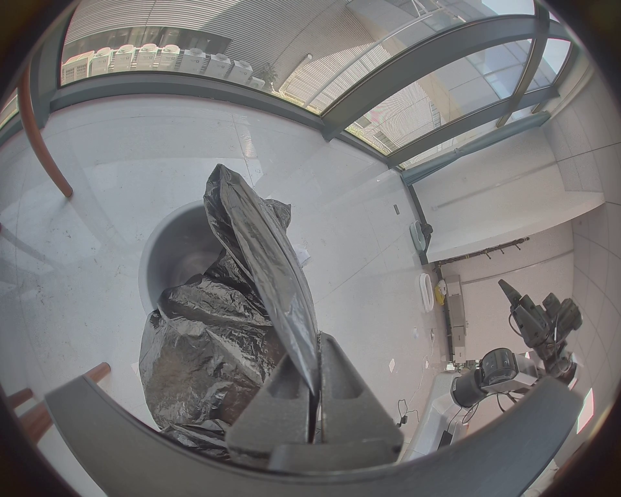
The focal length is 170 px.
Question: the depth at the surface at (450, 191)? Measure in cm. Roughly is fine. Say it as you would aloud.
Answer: two hundred nineteen centimetres

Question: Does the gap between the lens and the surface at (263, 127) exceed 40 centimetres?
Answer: yes

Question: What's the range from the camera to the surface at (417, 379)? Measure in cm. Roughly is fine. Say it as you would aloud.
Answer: one hundred twenty-two centimetres

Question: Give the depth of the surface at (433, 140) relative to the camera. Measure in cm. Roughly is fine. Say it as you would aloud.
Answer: one hundred fifty-two centimetres

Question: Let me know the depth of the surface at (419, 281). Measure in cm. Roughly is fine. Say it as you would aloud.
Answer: one hundred sixty-nine centimetres

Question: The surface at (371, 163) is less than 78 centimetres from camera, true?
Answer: no

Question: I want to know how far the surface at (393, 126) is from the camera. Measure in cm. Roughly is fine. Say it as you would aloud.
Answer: one hundred twenty-eight centimetres

